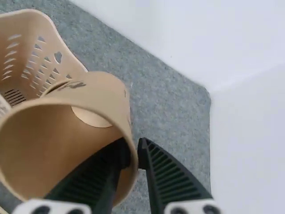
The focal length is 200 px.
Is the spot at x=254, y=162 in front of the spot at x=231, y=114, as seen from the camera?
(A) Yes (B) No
(A)
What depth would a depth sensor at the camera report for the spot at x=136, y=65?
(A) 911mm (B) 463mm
(B)
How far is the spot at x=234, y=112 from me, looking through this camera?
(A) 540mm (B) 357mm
(A)
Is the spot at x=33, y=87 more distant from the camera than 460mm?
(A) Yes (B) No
(B)
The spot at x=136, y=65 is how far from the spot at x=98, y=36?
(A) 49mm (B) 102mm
(B)
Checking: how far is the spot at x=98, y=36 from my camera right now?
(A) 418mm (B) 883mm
(A)
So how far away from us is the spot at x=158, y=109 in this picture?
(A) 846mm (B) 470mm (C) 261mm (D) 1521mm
(B)
